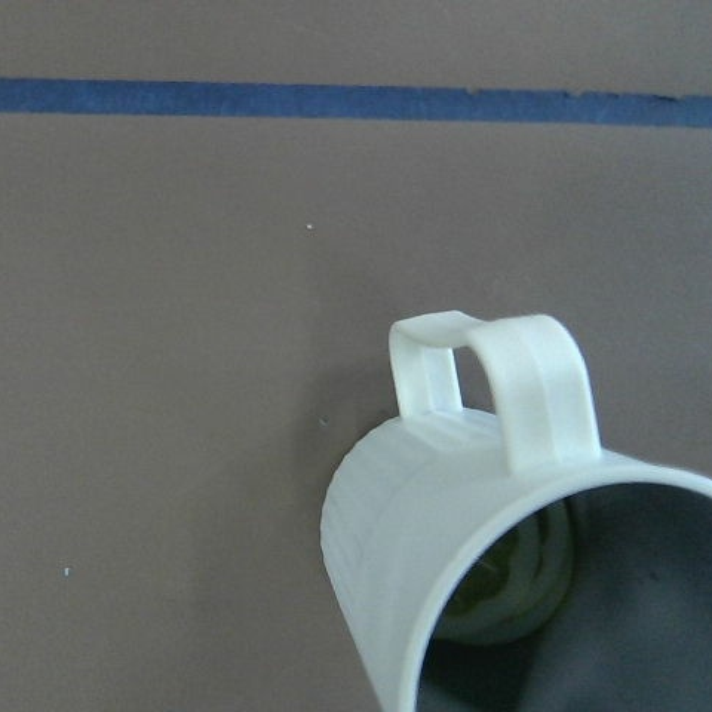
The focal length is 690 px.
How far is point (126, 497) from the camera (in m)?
0.21
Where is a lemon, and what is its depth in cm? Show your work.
Position in the image: (513, 583)
Opposite edges: (460, 642), (571, 531)
Apparent size = √((571 - 460)² + (642 - 531)²) = 157 px
Actual size ≈ 4.5 cm
Depth = focal length × actual size / apparent size = 690 × 4.5 / 157 = 19.8 cm
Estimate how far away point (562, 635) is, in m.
0.19
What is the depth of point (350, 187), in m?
0.21
